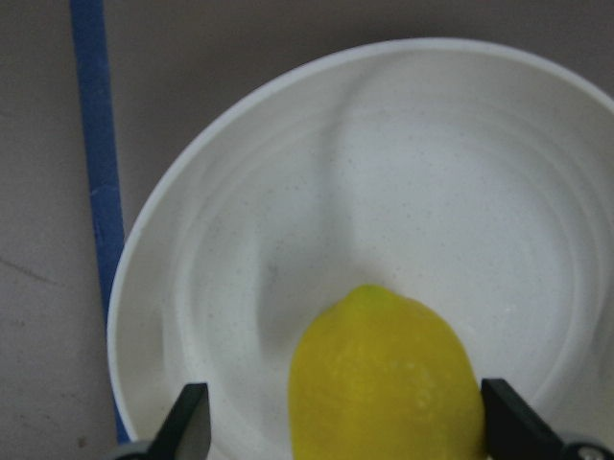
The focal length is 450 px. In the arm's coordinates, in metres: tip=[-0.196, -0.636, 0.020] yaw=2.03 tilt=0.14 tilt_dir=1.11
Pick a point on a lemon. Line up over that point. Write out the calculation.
Lemon: at (384, 383)
Spot straight below the gripper: (335, 368)
Error right in the picture: about 0.008 m
Error up in the picture: about 0.023 m (measured in the arm's xy plane; from this camera angle, the point appears below the landing spot)
Picture right, in the arm's axes = (cos(yaw), sin(yaw)) = (cos(2.03), sin(2.03)) = (-0.443, 0.896)
Picture up, in the arm's axes = (-sin(yaw), cos(yaw)) = (-0.896, -0.443)
Move = error right * picture right + error up * picture up = 0.008 * (-0.443, 0.896) + 0.023 * (-0.896, -0.443) = (-0.024, -0.003) m
Target = tip + move = (-0.196, -0.636) + (-0.024, -0.003) = (-0.220, -0.639) m
Distance to move = sqrt((-0.024)^2 + (-0.003)^2) = 0.024 m
Already lined up (within 0.02 m)? 0.024 >= 0.02, so no
